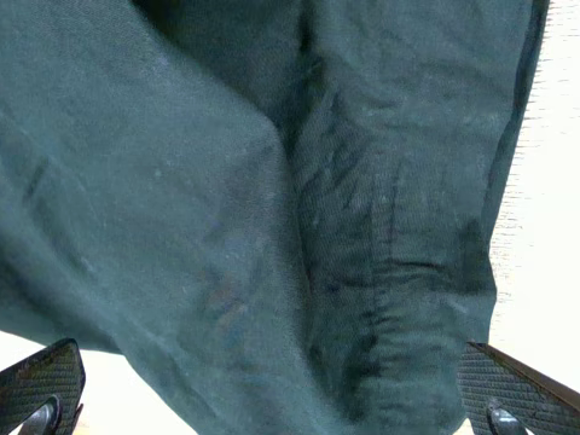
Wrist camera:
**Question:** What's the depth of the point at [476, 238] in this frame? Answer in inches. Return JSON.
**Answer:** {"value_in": 7.6}

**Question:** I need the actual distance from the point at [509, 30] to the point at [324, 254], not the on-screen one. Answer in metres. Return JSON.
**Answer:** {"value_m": 0.123}

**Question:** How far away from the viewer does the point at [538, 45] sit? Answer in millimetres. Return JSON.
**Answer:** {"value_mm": 153}

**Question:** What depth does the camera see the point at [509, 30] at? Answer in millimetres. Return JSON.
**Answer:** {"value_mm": 152}

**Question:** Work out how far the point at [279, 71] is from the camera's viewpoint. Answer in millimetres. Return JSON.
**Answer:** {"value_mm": 175}

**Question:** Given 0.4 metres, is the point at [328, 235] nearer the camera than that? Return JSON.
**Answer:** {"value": true}

